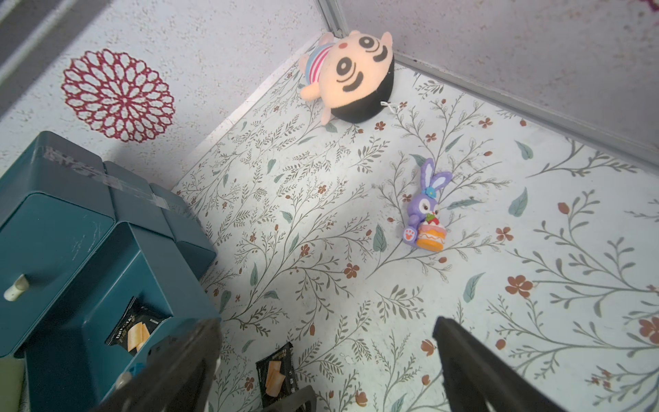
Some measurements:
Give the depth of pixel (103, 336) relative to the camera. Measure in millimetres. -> 316 mm.
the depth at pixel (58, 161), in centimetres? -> 28.6 cm.
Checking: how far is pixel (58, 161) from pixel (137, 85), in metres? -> 0.264 m.
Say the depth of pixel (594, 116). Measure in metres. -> 0.257 m.
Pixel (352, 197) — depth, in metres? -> 0.340 m.
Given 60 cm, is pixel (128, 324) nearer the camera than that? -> Yes.
